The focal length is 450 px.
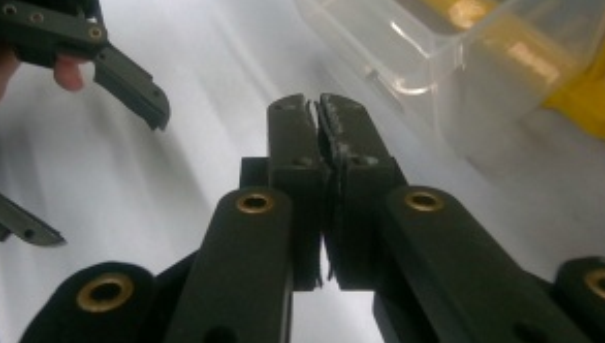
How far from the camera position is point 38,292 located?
0.237m

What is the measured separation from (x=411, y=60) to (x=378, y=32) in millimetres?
14

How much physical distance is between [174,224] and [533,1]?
7.31 inches

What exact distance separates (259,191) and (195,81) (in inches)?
8.07

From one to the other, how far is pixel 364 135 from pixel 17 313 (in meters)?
0.233

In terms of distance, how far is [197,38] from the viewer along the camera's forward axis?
28.1cm

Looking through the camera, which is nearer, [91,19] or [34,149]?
[91,19]

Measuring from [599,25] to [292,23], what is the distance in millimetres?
160

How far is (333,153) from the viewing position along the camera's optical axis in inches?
3.66

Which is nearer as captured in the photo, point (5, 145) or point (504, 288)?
point (504, 288)

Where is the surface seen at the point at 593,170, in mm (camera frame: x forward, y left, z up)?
(189, -119, 1)

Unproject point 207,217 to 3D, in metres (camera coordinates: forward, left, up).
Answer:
(0.228, 0.048, -0.023)

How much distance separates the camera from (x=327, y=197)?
0.090 m

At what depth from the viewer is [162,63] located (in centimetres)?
28.1

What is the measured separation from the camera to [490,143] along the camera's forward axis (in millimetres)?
204

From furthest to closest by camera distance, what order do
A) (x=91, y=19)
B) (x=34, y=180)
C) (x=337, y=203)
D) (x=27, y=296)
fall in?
(x=34, y=180) > (x=27, y=296) > (x=91, y=19) > (x=337, y=203)

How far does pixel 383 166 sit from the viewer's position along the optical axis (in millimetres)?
83

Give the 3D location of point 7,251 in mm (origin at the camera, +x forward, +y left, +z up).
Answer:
(254, 172, -46)

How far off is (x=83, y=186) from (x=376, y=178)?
225 mm

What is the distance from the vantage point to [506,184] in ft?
0.642

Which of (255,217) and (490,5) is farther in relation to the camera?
(490,5)

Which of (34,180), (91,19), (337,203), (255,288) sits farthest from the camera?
(34,180)

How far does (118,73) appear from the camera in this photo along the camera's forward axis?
18.5 centimetres
